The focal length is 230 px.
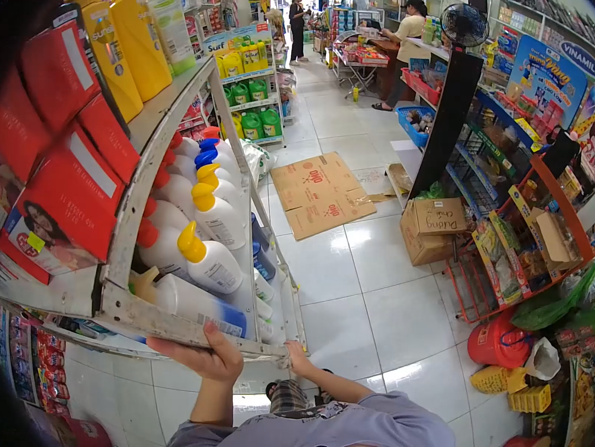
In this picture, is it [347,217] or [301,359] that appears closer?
[301,359]

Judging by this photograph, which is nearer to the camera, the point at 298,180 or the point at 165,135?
the point at 165,135

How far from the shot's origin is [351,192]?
165.1 cm

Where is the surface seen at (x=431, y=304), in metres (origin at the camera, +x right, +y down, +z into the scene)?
(0.789, 0.488, 1.127)

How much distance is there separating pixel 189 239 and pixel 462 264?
158.2cm

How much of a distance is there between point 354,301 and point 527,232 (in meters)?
1.092

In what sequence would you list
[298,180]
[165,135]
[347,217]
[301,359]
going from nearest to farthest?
[165,135] → [301,359] → [347,217] → [298,180]

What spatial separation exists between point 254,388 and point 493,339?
1316 millimetres

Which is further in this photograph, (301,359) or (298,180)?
(298,180)

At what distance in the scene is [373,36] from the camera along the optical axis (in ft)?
6.959

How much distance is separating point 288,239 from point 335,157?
86.5 cm

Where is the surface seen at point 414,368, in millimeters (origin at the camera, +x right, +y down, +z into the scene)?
(632, 811, 954)

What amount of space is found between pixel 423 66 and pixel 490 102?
1.433 ft

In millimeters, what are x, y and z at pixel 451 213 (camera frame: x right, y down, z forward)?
(851, -58, 1052)

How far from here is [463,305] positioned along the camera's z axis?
104.8cm

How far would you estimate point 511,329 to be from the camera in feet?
2.060

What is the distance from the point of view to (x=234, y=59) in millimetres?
1477

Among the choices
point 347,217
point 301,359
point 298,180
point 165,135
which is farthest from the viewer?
point 298,180

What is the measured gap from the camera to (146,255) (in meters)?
0.272

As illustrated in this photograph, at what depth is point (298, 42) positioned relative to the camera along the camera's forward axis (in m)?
3.268

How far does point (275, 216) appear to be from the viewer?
163.0cm

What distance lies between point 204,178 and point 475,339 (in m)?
1.457

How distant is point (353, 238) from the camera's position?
1501 millimetres
